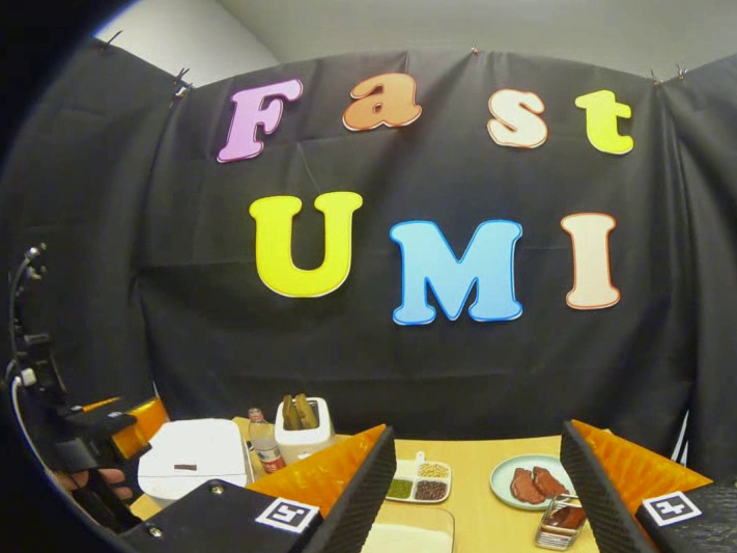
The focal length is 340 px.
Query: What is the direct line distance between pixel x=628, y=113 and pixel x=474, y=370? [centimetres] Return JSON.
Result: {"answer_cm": 111.1}
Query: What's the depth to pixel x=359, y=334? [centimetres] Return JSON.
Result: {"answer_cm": 92.0}
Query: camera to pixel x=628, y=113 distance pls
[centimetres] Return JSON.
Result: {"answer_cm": 73.7}
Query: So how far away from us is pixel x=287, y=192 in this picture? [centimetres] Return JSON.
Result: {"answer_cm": 90.2}
